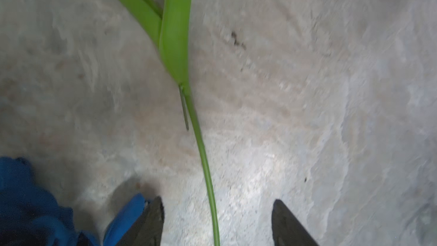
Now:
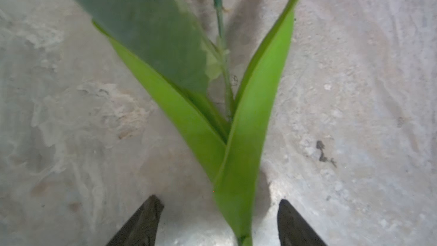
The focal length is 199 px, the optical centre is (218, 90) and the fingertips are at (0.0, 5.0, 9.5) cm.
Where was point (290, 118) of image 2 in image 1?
[213, 18]
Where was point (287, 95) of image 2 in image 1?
[209, 2]
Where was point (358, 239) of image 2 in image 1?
[264, 96]
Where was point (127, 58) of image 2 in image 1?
out of view
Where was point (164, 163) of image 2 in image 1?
[133, 48]
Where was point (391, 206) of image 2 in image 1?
[285, 74]
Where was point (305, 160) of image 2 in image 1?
[225, 45]
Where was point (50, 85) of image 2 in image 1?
[61, 2]
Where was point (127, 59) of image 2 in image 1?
out of view
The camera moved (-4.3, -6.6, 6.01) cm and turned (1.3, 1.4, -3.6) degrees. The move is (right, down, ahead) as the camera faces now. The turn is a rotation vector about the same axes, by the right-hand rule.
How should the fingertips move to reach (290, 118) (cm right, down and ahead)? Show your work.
Match in image 1: (213, 18)
Lens distortion: small
Corrected for the turn = (213, 18) rotated by (-1.3, -1.4, 3.6) degrees = (213, 23)
Parallax in y = 23 - 118 = -95 px
Pixels from centre = 23 - 90 = -67 px
Depth = (focal length × move down - pixels from centre × move ahead) / parallax = (199 × (-6.6) - (-67) × 6.01) / (-95) = (-1313.4 - (-402.67)) / (-95) = -910.73 / (-95) = 9.6 cm
Right of the camera = (x - centre x) × depth / focal length = (290 - 218) × 9.6 / 199 = 3.5 cm
Down from the camera = (y - centre y) × depth / focal length = (118 - 90) × 9.6 / 199 = 1.4 cm
From the fingertips = (right, down, depth) - fingertips = (3.5, 1.4, 9.6) - (0.0, 5.0, 9.5) = (3.5, -3.6, 0.1) cm
Between the fingers? no
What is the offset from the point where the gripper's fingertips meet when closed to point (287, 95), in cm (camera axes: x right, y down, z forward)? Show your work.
Match in image 1: (209, 2)
Lens distortion: small, but non-square pixels can throw off triangulation
Depth ≈ 10.3 cm
Right of the camera = (x - centre x) × depth / focal length = (287 - 218) × 10.3 / 199 = 3.6 cm
Down from the camera = (y - centre y) × depth / focal length = (95 - 90) × 10.3 / 199 = 0.3 cm
From the fingertips = (right, down, depth) - fingertips = (3.6, 0.3, 10.3) - (0.0, 5.0, 9.5) = (3.6, -4.7, 0.8) cm
Between the fingers? no
